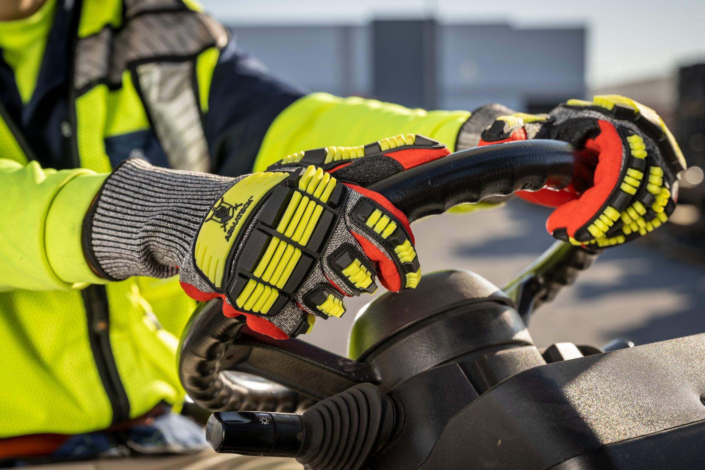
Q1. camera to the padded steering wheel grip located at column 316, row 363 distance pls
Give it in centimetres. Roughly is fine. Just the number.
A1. 59

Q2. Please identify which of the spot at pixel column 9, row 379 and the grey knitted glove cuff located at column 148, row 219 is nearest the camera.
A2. grey knitted glove cuff located at column 148, row 219

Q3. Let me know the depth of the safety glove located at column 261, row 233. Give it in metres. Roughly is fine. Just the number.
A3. 0.51

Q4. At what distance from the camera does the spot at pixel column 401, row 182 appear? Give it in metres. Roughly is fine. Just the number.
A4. 0.52

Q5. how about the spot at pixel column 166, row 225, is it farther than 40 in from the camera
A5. No

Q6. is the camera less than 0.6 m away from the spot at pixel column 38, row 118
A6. No

